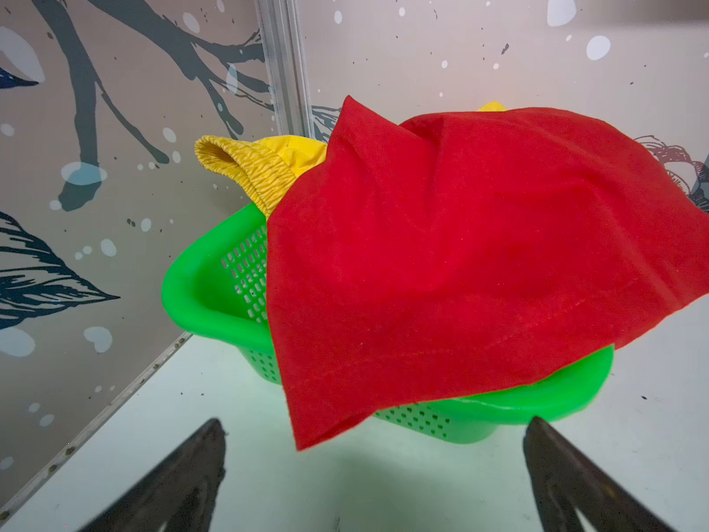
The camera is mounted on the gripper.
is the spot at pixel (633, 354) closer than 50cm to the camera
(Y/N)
Y
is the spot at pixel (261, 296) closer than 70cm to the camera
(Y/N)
Y
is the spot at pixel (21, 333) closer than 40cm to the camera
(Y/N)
Y
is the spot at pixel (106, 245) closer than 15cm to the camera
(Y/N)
N
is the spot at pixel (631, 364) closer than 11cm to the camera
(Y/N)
N
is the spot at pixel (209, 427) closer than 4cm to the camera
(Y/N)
N
